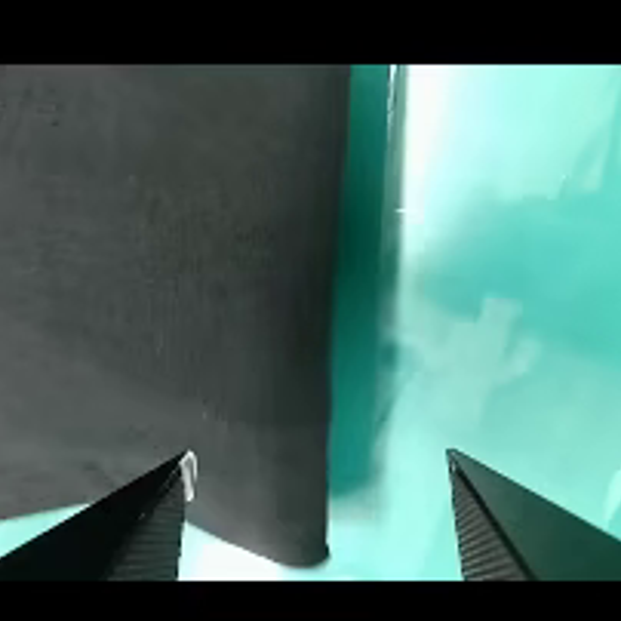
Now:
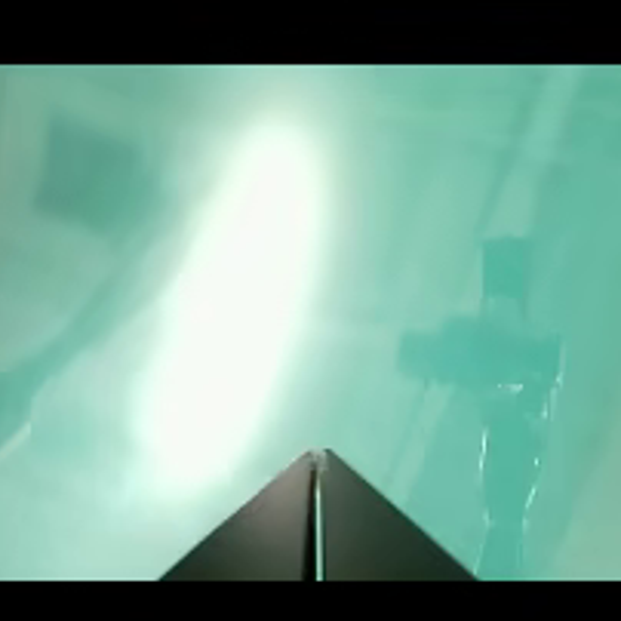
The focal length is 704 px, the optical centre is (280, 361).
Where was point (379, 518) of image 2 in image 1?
on the gripper
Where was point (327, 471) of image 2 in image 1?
on the gripper
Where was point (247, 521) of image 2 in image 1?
on the gripper
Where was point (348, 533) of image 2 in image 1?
on the gripper
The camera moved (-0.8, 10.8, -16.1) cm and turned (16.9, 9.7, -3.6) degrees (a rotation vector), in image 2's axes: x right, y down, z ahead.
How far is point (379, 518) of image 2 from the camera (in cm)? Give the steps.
Match in image 1: it moves with the camera, so can't triangulate
Depth ≈ 12.5 cm
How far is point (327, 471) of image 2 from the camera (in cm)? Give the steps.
Match in image 1: it moves with the camera, so can't triangulate
Depth ≈ 14.9 cm
